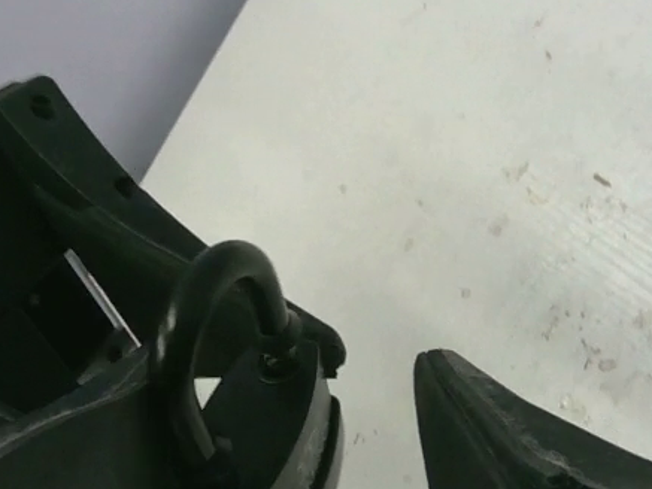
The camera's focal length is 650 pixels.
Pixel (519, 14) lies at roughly 18.2 in from the camera.
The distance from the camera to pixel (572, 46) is 17.1 in.
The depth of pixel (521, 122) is 17.5 in.
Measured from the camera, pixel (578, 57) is 17.0 in away.
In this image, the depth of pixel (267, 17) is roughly 24.2 in.
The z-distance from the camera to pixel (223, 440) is 5.7 in.
